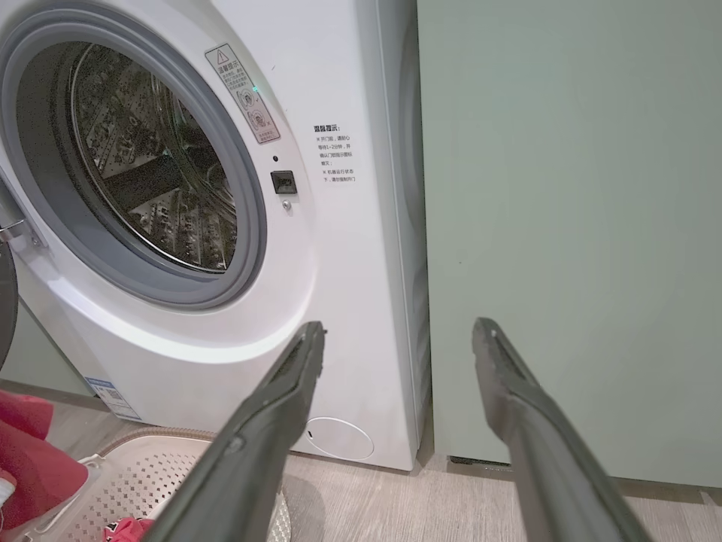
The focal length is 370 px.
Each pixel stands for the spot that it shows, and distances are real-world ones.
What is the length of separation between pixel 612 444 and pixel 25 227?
815 mm

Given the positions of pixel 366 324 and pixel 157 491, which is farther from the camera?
pixel 157 491

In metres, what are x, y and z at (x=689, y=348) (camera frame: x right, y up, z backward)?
(0.323, -0.077, -0.327)

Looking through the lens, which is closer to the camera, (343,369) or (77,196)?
(343,369)

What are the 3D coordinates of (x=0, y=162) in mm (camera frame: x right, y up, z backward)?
(-444, 133, -471)

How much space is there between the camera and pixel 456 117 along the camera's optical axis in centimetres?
27.7

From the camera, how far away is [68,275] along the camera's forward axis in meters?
0.561

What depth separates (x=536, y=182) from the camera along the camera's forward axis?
11.26 inches

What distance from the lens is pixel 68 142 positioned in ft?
1.646

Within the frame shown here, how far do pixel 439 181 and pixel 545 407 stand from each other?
25.9 cm

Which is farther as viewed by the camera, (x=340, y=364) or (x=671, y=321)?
(x=340, y=364)

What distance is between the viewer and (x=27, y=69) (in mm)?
387

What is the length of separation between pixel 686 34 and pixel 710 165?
0.096 m

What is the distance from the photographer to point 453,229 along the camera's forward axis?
328 mm

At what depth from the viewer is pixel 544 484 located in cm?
6.0

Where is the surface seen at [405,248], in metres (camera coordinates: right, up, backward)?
(0.046, 0.022, -0.369)

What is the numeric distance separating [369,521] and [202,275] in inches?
17.23

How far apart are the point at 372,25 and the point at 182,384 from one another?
576 millimetres

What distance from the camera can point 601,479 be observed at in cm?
5.7

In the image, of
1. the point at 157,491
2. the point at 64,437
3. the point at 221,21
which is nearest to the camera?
the point at 221,21

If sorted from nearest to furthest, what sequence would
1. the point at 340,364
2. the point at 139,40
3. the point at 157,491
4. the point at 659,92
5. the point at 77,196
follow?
the point at 659,92 < the point at 139,40 < the point at 340,364 < the point at 77,196 < the point at 157,491

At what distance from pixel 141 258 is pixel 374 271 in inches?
15.33

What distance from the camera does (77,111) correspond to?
499mm
